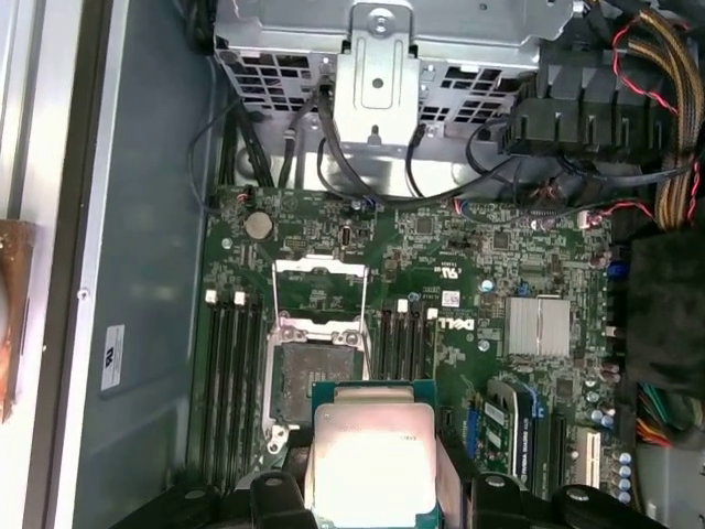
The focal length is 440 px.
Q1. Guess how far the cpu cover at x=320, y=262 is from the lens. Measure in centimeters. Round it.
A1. 32

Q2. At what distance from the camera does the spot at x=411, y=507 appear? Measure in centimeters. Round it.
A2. 15

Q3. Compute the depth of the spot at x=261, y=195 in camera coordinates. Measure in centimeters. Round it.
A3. 33

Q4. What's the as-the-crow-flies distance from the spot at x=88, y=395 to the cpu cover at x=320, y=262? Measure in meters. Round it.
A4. 0.17

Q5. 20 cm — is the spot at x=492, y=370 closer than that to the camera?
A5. no

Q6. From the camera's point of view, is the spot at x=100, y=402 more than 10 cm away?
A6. yes

